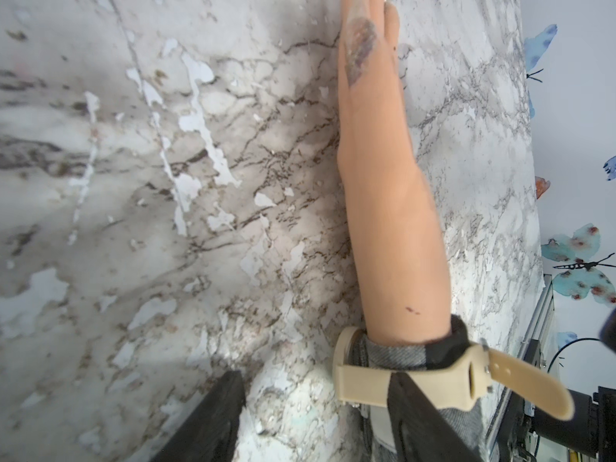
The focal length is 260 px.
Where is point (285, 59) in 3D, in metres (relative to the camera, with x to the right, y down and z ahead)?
(-0.010, -0.072, 0.117)

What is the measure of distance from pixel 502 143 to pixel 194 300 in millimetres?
401

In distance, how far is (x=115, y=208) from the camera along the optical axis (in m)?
0.077

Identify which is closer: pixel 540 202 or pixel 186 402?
pixel 186 402

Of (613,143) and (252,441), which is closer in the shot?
(252,441)

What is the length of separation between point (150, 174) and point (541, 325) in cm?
61.9

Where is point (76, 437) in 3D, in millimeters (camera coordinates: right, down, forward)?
(-62, 52, 70)

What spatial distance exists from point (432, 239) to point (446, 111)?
0.565ft

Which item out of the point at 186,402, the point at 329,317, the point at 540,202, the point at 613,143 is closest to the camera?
the point at 186,402

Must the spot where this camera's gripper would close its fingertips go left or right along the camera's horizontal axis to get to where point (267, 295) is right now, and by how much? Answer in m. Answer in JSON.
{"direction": "left", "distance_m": 0.018}

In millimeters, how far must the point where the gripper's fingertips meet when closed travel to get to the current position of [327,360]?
36

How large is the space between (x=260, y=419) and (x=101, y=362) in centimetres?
6.2

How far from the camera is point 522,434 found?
30.2 centimetres

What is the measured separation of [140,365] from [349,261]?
0.099 metres

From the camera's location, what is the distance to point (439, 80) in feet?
0.710

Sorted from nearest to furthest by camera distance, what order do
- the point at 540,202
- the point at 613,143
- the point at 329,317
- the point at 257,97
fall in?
the point at 257,97
the point at 329,317
the point at 613,143
the point at 540,202

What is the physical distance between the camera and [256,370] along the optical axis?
0.340ft

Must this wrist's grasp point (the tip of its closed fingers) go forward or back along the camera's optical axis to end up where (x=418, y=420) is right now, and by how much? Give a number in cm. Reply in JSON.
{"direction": "back", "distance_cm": 2.7}

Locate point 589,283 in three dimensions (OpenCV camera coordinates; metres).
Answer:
(0.544, 0.094, 0.488)

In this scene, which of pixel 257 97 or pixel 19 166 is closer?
pixel 19 166

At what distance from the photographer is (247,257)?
4.05 inches

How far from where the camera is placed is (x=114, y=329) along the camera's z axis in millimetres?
76

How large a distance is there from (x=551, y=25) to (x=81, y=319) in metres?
0.685

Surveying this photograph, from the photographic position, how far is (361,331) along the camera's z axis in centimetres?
13.0

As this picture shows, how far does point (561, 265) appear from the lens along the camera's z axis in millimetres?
510

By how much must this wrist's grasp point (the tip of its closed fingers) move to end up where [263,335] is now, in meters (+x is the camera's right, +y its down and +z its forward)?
(-0.020, -0.012, 0.012)

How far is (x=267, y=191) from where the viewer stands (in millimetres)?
109
